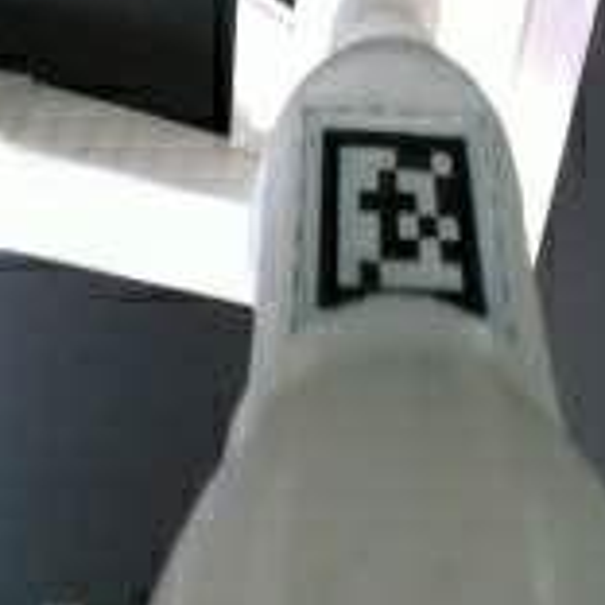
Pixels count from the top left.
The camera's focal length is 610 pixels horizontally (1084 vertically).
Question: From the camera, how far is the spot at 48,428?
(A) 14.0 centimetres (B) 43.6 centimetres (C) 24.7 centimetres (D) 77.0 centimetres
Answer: C

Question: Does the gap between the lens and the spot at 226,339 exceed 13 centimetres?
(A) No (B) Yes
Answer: B

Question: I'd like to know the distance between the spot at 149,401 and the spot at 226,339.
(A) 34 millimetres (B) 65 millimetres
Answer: A

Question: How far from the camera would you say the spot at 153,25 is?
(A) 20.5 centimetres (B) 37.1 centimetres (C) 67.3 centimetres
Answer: A

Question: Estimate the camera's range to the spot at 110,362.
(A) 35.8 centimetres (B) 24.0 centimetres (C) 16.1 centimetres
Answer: B

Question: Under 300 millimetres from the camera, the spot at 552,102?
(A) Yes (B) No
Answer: A

